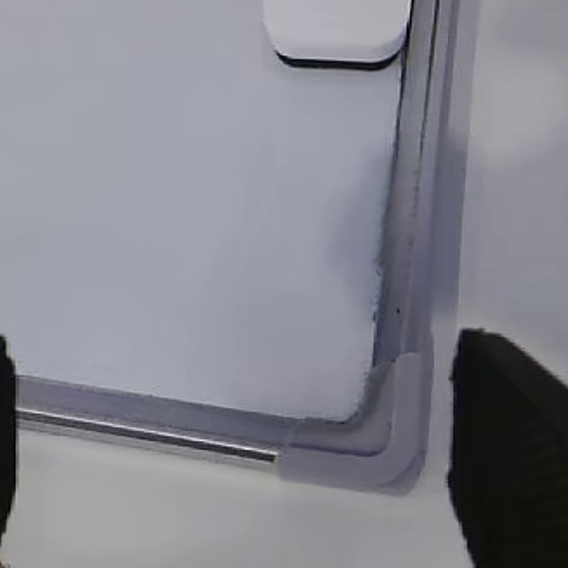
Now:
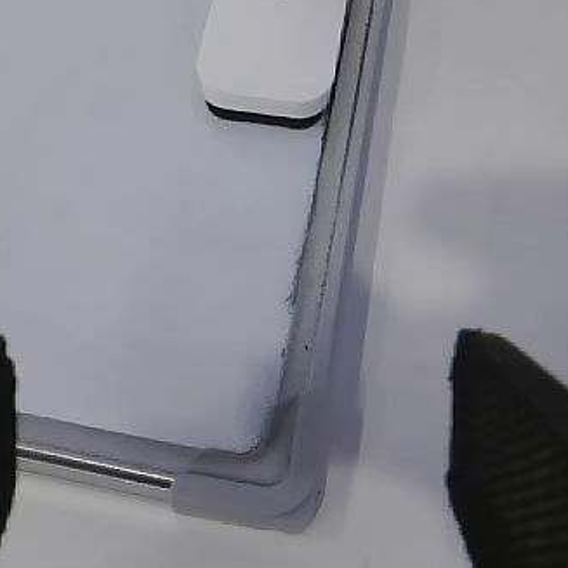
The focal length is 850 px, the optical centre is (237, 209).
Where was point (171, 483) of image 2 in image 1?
[275, 457]
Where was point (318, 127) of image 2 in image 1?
[395, 67]
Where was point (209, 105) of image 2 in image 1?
[279, 55]
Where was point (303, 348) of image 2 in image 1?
[394, 311]
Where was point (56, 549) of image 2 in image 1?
[172, 518]
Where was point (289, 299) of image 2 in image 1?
[376, 260]
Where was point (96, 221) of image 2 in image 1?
[176, 190]
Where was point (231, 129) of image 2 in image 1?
[303, 77]
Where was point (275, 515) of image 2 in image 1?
[379, 483]
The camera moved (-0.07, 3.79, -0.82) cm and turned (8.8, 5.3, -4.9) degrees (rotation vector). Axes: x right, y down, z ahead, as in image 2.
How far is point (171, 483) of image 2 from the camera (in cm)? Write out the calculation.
Match in image 1: (275, 457)
Lens distortion: small
Without the rotation = (275, 457) rotated by (-8.8, -5.3, 4.9) degrees = (168, 606)
Disparity in y = 606 − 483 = 123 px
Pixels from centre = 606 − 209 = 397 px
Depth = (focal length × move down − pixels from centre × move ahead) ÷ disparity = (850 × 3.79 − 397 × (-0.82)) ÷ 123 = (3221.5 − (-325.54)) ÷ 123 = 3547.04 ÷ 123 = 28.8 cm
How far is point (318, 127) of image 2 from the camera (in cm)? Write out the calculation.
Match in image 1: (395, 67)
Lens distortion: small
Without the rotation = (395, 67) rotated by (-8.8, -5.3, 4.9) degrees = (319, 210)
Disparity in y = 210 − 127 = 83 px
Pixels from centre = 210 − 209 = 1 px
Depth = (focal length × move down − pixels from centre × move ahead) ÷ disparity = (850 × 3.79 − 1 × (-0.82)) ÷ 83 = (3221.5 − (-0.82)) ÷ 83 = 3222.32 ÷ 83 = 38.8 cm
